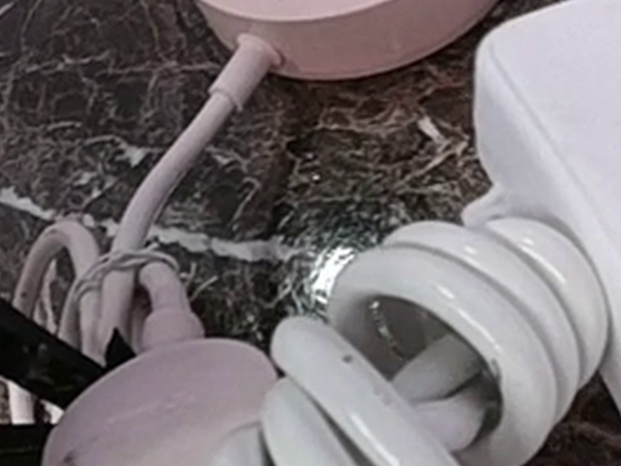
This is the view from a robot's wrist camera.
Q: Please tell me the depth of the spot at (586, 347) as seen from the camera. A rough figure will do.
A: I'd estimate 9 centimeters.
Q: What is the distance between the camera and the spot at (558, 453)? A rough figure will do.
A: Around 18 centimeters.
Q: Tell me which of the spot at (605, 302) and the spot at (473, 38) is more distant from the lens.
A: That would be the spot at (473, 38).
Q: In the actual world, the spot at (481, 245) is how far from the spot at (473, 38)? A rough figure will do.
A: Approximately 14 centimeters.
Q: If you measured from the camera, would the spot at (274, 267) or the spot at (142, 445) be closer?
A: The spot at (142, 445), it seems.
